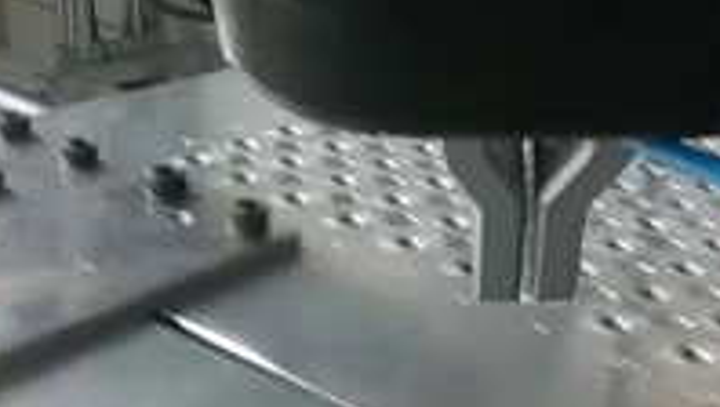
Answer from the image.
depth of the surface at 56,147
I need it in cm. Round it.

approx. 33 centimeters

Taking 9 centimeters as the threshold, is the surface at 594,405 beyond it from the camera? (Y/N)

Y

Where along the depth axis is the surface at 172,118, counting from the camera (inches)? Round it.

approx. 14 inches

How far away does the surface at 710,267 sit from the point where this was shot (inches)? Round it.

approx. 11 inches

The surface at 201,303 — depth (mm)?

approx. 248 millimeters

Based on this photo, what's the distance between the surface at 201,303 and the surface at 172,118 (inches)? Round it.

approx. 5 inches

